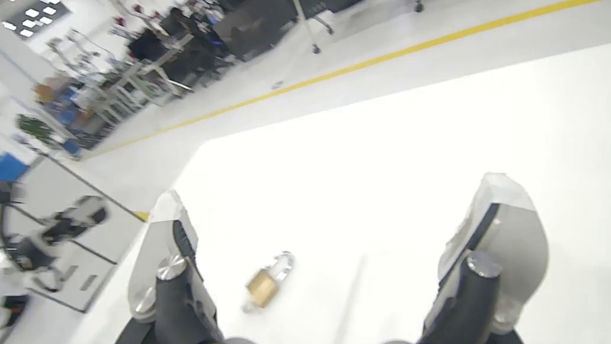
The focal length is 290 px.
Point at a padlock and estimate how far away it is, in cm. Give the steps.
Position in the image: (262, 287)
Endpoints: (243, 309), (292, 254)
Size in pixels = sqrt((292 - 243)^2 + (309 - 254)^2) = 74 px
Real size ≈ 9.8 cm
Distance from the camera = focal length * real size / size in pixels = 290 * 9.8 / 74 = 38.4 cm
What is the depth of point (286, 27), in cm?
435.6
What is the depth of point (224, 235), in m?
0.505
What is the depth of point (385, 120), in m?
0.479
